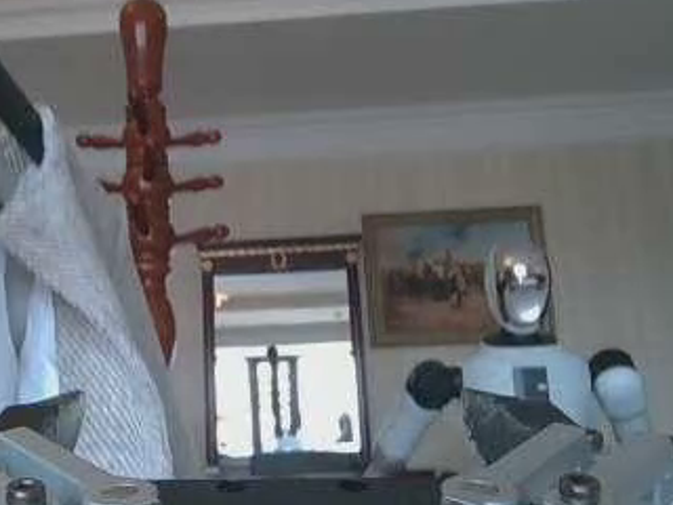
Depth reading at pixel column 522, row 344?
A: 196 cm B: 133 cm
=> A: 196 cm
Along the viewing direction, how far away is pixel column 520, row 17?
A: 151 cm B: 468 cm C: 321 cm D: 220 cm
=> C: 321 cm
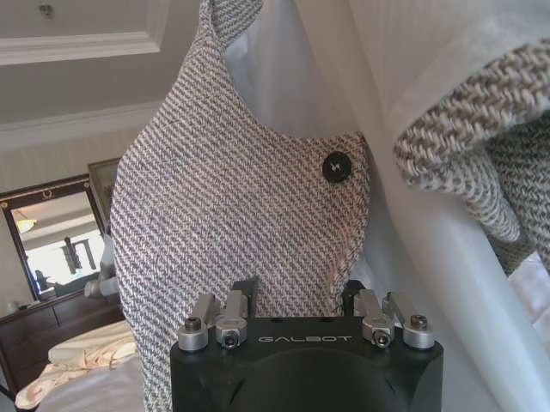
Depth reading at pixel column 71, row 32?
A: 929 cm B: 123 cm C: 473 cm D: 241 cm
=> D: 241 cm
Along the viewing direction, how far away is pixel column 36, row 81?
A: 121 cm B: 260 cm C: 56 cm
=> B: 260 cm
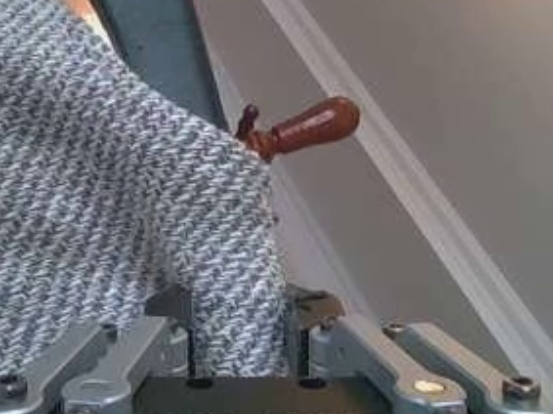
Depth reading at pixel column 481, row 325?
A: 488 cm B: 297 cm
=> B: 297 cm
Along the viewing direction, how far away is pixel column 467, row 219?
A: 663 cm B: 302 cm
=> B: 302 cm
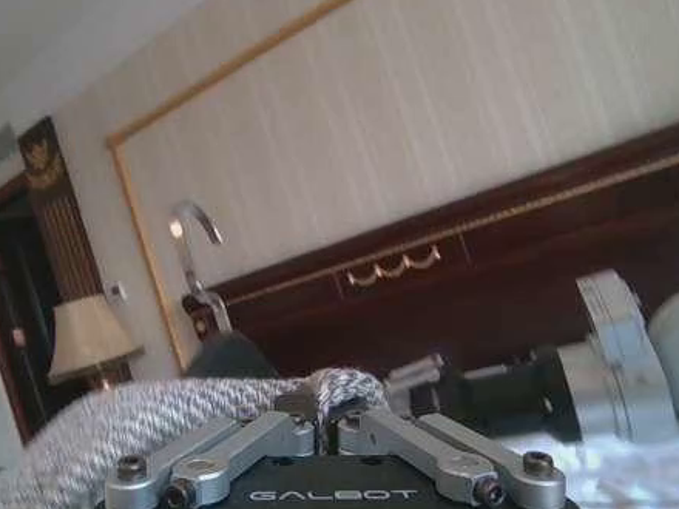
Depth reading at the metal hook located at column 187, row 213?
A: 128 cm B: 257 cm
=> B: 257 cm
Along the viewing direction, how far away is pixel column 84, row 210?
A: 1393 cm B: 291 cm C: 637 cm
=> B: 291 cm
